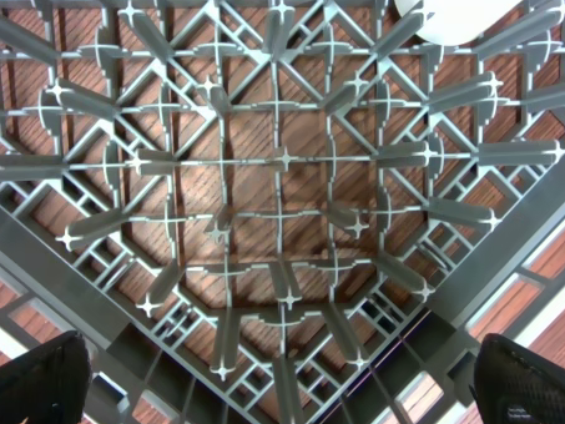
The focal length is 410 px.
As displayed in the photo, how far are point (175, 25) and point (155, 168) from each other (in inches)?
4.24

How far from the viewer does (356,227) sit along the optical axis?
0.245 meters

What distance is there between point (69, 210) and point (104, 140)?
5.7 centimetres

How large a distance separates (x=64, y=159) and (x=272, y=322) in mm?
180

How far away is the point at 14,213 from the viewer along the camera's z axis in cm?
27.3

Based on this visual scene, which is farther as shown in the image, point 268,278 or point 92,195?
point 268,278

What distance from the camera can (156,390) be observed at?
0.248 meters

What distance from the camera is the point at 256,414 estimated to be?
30.5 centimetres

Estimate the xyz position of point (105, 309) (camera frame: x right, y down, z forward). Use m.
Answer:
(-0.119, 0.066, 0.271)

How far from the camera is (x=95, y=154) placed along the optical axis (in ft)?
0.924

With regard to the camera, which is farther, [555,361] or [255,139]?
[555,361]

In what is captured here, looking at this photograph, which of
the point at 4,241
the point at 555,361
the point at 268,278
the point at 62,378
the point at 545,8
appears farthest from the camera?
the point at 555,361

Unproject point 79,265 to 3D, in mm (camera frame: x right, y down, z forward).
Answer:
(-142, 37, 281)

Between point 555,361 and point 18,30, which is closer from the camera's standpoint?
point 18,30

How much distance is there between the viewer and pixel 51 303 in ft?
0.783

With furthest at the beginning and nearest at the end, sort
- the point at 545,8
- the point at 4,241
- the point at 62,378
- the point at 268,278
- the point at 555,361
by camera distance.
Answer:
the point at 555,361, the point at 268,278, the point at 4,241, the point at 545,8, the point at 62,378

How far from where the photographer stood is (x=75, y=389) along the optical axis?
90 mm

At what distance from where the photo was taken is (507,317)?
1.067 ft

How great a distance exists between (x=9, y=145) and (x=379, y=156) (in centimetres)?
24.9

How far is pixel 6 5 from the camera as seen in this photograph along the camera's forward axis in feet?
0.868

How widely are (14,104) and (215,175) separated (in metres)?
0.148

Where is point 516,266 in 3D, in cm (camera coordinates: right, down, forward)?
(14.7, 3.4, 25.3)

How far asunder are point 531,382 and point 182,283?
0.257 m
